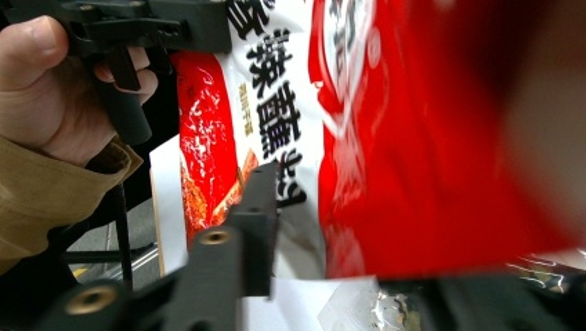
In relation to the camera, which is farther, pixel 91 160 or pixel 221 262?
pixel 91 160

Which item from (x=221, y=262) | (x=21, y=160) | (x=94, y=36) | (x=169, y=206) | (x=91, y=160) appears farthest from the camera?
(x=169, y=206)

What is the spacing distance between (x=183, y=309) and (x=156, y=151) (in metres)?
0.444

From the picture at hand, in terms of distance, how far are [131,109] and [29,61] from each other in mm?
70

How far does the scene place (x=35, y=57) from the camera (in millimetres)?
155

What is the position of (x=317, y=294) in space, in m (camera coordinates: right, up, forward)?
(0.016, -0.086, 0.199)

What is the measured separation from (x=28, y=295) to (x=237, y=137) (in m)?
0.369

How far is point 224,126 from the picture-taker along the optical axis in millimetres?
154

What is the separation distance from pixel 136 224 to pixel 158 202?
1262 mm

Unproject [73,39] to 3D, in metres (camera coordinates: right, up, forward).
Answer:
(-0.112, 0.065, 0.152)

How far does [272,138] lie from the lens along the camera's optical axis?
0.133 m

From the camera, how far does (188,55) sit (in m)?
0.164

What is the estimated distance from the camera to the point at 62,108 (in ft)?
0.680

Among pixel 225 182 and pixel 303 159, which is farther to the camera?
pixel 225 182

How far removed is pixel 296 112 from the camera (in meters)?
0.124

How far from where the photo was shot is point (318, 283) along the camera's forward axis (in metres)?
0.205

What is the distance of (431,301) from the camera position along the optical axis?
0.202 ft
